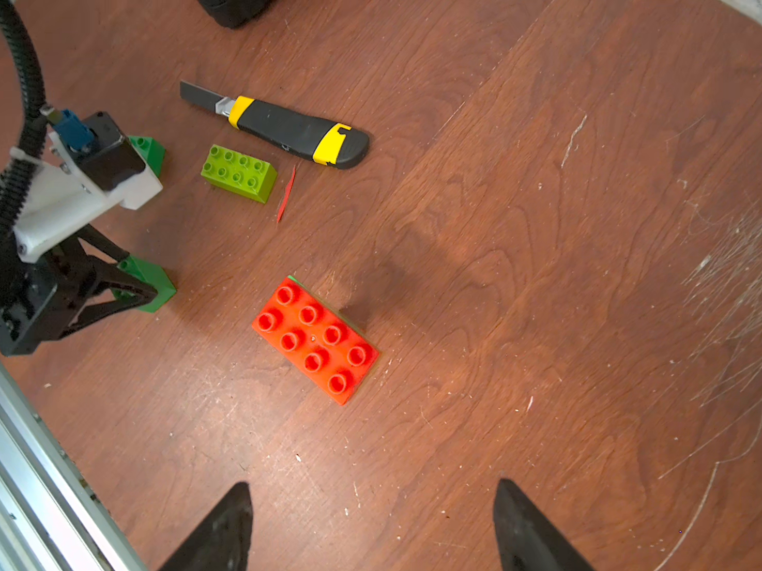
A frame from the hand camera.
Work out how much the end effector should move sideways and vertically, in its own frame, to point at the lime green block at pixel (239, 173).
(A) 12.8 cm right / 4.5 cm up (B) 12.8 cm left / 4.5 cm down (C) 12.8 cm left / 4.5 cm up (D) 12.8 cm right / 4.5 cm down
(C) 12.8 cm left / 4.5 cm up
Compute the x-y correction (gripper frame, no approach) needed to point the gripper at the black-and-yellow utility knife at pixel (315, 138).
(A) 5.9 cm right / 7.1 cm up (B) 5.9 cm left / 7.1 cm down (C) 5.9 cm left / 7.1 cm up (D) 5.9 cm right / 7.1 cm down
(C) 5.9 cm left / 7.1 cm up
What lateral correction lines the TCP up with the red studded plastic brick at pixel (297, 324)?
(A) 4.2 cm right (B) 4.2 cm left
(B) 4.2 cm left
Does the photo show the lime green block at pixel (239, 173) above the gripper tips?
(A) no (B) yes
(B) yes
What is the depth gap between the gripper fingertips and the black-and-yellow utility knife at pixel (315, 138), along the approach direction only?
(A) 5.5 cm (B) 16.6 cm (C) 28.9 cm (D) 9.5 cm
(C) 28.9 cm
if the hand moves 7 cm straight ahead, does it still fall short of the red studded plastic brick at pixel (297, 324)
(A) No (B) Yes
(B) Yes
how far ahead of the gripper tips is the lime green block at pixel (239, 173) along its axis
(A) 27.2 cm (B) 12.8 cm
(A) 27.2 cm
